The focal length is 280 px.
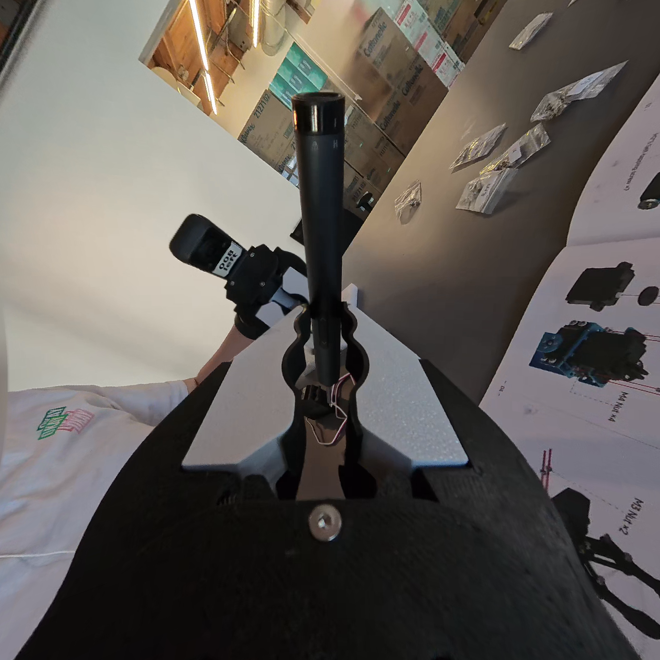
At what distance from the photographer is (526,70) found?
0.34 meters

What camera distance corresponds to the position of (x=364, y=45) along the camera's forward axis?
2292 mm

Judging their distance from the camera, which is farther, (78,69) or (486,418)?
(78,69)

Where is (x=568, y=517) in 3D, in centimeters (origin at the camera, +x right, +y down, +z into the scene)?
(10.4, 8.2, 12.1)

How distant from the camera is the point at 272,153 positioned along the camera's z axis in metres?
2.31

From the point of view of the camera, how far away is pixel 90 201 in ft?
6.53

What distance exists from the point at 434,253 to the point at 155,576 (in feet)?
1.06

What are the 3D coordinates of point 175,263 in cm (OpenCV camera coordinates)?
(-125.0, -54.0, 223.6)

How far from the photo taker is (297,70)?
2.21 m

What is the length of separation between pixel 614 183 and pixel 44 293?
117.24 inches

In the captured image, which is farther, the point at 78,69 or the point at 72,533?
the point at 78,69

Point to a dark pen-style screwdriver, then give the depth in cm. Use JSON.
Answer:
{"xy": [319, 214], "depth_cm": 10.2}

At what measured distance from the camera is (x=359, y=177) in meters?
2.56

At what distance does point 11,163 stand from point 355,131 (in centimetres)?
249.4

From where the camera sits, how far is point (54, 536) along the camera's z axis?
226 mm

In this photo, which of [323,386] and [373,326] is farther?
[323,386]

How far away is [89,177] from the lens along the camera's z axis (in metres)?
1.95

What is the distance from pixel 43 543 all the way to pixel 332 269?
1.043 feet
